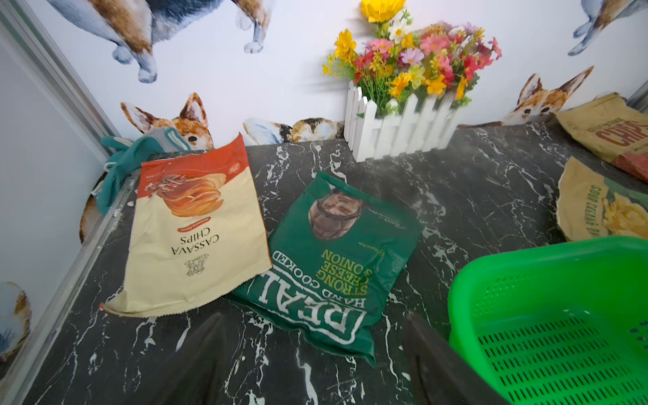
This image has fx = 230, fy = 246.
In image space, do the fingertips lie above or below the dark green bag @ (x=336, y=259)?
The fingertips appear below the dark green bag @ (x=336, y=259) in the picture.
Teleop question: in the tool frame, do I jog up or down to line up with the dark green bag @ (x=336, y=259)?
Move the gripper down.
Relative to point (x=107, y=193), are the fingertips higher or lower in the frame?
The fingertips are lower in the frame.
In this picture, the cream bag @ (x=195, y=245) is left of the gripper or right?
Left!
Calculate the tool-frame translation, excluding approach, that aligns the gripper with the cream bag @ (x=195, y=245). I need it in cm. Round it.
It's 17 centimeters to the left and 12 centimeters down in the gripper's frame.
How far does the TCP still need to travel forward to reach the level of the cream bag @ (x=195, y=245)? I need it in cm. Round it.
The cream bag @ (x=195, y=245): 20 centimeters.
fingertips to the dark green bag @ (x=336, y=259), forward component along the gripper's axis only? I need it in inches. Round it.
About 6 inches.
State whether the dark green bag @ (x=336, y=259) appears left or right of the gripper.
For the dark green bag @ (x=336, y=259), it's right.
